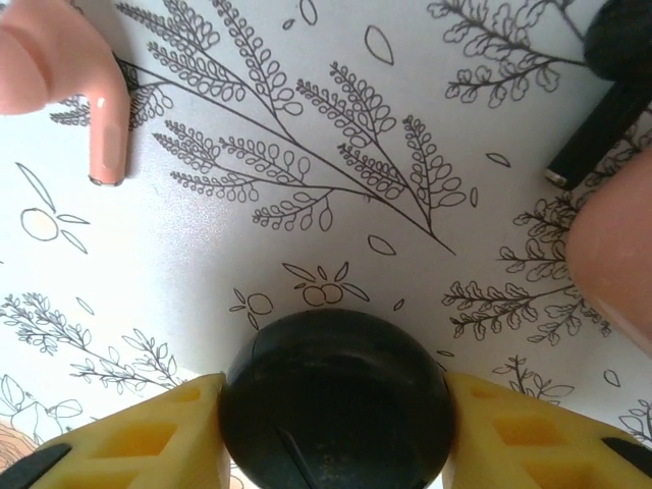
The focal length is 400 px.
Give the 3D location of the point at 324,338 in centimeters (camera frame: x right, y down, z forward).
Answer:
(-0.1, 1.8, 7.8)

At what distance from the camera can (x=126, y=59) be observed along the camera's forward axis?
72mm

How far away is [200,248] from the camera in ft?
0.282

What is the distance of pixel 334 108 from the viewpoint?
7.2 centimetres

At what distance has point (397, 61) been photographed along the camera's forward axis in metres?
0.068

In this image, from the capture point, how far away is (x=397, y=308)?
0.087 m

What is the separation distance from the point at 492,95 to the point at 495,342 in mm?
52

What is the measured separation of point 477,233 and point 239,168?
48 millimetres

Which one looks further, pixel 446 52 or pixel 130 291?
pixel 130 291

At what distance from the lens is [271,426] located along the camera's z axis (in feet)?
0.258

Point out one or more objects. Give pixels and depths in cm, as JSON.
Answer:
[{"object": "black disc", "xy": [336, 418], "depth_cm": 7.7}, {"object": "desk", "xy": [306, 234], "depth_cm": 8.2}]

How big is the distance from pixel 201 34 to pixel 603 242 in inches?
2.99

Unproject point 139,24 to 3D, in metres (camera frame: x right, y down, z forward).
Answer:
(-0.034, -0.039, 0.070)

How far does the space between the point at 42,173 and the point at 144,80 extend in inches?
1.25

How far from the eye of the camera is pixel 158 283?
91mm

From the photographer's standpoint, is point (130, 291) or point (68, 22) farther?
point (130, 291)

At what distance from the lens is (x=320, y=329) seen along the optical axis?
7.9cm
